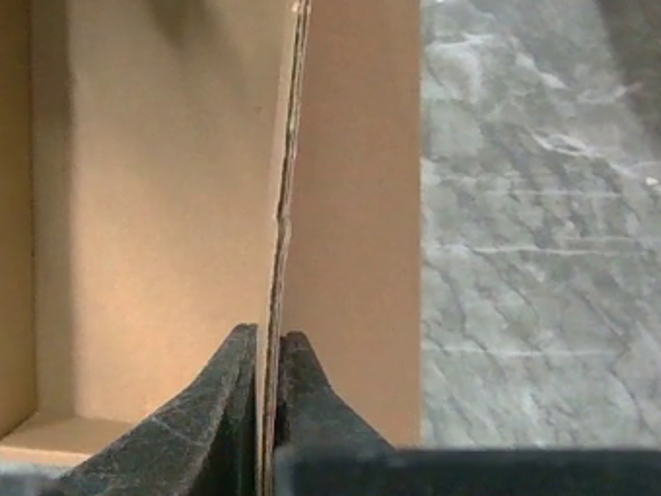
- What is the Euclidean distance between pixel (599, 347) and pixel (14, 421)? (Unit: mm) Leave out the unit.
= 209
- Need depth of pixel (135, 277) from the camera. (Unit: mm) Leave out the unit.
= 279
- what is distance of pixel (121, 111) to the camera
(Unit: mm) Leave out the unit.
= 279
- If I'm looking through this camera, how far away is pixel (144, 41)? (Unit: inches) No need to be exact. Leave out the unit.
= 11
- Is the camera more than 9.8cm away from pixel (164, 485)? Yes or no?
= No
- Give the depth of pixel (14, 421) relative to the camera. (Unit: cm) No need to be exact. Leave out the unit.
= 28
